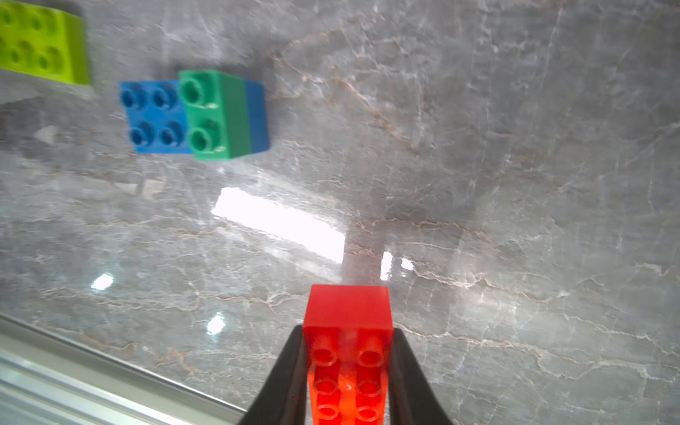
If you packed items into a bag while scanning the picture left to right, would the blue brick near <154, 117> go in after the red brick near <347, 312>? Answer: no
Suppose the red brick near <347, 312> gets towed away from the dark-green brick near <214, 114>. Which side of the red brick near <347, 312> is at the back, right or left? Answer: left
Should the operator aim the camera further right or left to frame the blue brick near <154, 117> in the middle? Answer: left
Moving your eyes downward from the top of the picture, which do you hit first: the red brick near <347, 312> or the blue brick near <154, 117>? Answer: the blue brick
